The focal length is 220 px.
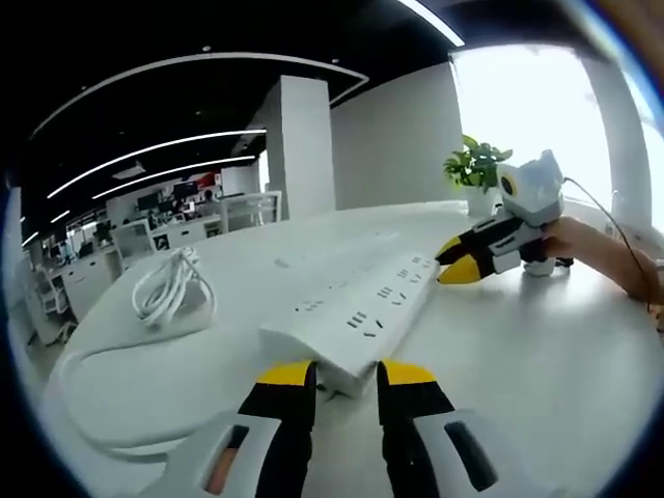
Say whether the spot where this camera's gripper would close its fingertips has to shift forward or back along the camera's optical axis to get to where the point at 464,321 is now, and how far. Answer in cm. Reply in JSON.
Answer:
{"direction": "forward", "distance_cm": 4.6}

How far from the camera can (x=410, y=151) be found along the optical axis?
2.43 m

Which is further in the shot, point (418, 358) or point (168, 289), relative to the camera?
point (168, 289)

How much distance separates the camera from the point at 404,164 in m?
2.56

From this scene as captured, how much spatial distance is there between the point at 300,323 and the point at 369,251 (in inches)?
11.67

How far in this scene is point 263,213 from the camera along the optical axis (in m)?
1.47

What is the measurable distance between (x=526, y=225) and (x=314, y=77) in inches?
138.95

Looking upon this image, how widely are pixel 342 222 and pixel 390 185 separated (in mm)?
2376

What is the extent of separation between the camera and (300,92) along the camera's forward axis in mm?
2256

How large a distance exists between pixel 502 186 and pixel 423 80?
2.83 metres

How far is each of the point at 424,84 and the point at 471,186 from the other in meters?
2.21

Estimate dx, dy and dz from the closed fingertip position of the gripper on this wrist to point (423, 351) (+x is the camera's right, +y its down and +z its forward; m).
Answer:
(0.064, 0.018, 0.020)

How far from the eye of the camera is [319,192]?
2812 millimetres

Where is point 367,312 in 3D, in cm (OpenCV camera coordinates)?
(1.7, 3.5, 13.9)

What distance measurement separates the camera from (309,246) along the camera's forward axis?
0.47 m

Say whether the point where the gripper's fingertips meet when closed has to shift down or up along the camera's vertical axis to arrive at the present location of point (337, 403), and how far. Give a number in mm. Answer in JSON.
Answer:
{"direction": "down", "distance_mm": 35}

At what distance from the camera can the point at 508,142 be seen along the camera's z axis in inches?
57.17

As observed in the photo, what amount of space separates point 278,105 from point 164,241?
209.6cm

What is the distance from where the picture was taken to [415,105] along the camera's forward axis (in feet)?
7.00

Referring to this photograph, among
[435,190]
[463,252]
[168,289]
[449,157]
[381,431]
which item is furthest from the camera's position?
[435,190]

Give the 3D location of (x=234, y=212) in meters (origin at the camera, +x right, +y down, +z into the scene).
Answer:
(-0.738, -0.321, 1.375)

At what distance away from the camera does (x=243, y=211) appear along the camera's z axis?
139.6cm

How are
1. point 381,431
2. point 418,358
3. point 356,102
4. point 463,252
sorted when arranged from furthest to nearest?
point 356,102
point 463,252
point 418,358
point 381,431

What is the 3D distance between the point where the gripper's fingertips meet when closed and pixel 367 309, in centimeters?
3.1

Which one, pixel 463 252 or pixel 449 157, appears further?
pixel 449 157

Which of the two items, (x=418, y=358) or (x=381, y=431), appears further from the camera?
(x=418, y=358)

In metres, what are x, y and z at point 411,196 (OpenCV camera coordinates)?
(0.897, -0.788, 2.622)
